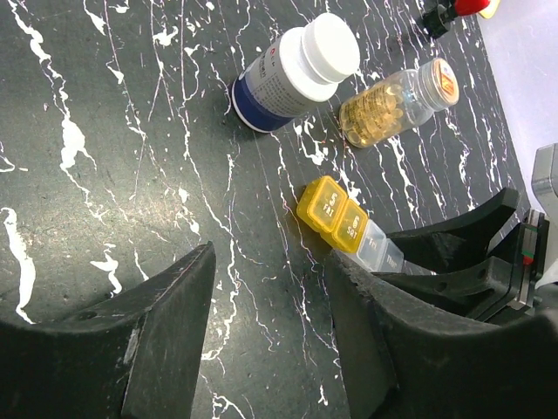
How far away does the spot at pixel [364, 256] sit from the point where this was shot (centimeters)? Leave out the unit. 28.3
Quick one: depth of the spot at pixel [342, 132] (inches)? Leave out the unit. 13.0
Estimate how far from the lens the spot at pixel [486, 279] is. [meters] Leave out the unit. 0.200
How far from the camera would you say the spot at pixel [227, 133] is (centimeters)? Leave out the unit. 25.0
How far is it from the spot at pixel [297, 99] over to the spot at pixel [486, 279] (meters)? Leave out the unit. 0.158
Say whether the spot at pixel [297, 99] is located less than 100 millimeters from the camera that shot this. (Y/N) N
